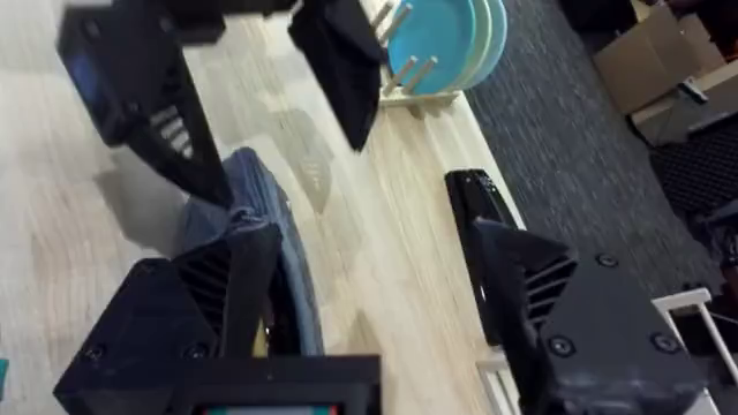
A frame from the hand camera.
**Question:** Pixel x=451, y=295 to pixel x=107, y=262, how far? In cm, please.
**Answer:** around 29 cm

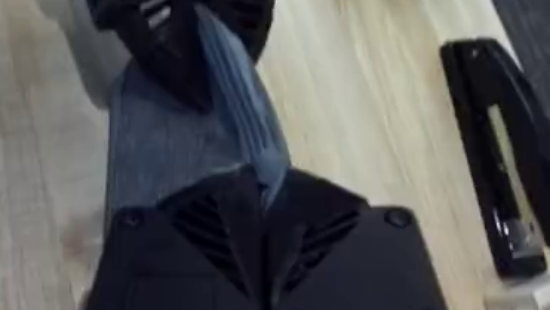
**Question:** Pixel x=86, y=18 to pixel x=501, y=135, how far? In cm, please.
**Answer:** around 30 cm

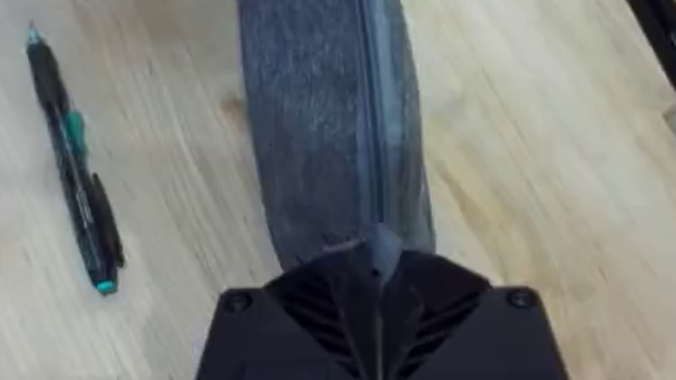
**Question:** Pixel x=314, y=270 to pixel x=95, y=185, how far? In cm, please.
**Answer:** around 16 cm

